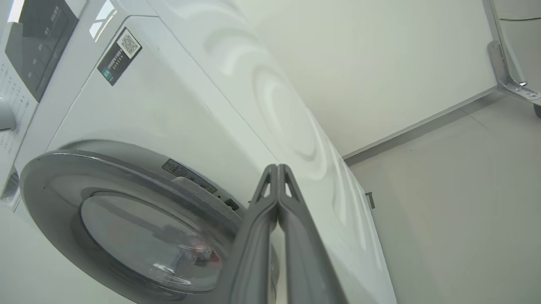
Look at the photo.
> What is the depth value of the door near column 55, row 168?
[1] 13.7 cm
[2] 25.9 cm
2
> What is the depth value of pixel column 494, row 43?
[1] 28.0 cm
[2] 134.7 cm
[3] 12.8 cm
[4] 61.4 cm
4
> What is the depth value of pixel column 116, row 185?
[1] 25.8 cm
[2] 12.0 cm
1
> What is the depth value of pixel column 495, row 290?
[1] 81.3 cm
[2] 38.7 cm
2
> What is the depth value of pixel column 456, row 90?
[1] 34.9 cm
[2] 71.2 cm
2
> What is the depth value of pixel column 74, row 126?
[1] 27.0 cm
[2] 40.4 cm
1
